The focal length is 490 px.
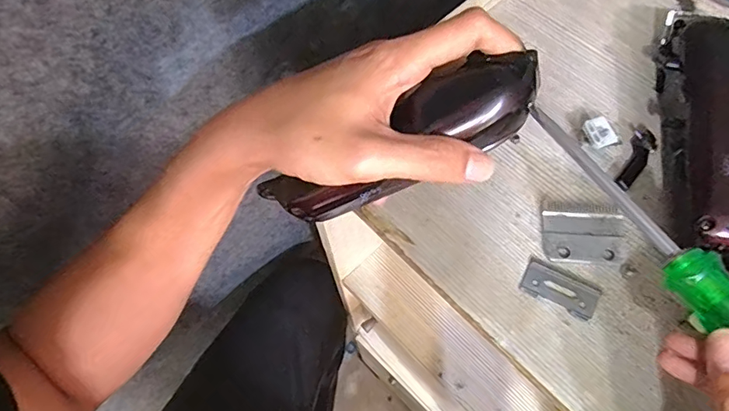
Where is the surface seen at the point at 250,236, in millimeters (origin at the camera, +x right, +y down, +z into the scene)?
(-153, 41, 660)

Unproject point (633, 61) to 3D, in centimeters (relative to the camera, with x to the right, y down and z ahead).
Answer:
(18.9, -10.1, 34.4)

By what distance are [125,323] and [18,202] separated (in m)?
0.132

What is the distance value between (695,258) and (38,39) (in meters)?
0.378

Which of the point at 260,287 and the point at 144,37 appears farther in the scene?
the point at 260,287

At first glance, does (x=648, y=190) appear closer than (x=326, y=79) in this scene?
No

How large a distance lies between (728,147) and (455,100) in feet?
0.491

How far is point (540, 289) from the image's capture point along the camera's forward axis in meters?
0.279

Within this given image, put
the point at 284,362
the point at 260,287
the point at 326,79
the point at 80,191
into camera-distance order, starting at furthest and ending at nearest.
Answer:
1. the point at 260,287
2. the point at 284,362
3. the point at 80,191
4. the point at 326,79

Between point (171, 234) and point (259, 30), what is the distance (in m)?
0.216

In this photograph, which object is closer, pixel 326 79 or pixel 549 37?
pixel 326 79

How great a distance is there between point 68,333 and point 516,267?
29.0 centimetres

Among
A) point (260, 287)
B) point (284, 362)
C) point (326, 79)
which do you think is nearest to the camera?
point (326, 79)

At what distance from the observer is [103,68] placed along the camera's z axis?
0.349m

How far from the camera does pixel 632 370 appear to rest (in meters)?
0.258

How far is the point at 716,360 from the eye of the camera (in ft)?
0.633

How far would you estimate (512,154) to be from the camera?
0.317 meters

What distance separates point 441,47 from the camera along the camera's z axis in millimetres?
250

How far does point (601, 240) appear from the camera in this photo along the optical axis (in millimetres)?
285

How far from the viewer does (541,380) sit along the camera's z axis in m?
0.260

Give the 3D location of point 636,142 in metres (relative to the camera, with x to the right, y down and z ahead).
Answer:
(0.171, -0.040, 0.309)

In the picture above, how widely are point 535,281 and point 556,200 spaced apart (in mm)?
56

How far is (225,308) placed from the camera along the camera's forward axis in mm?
747
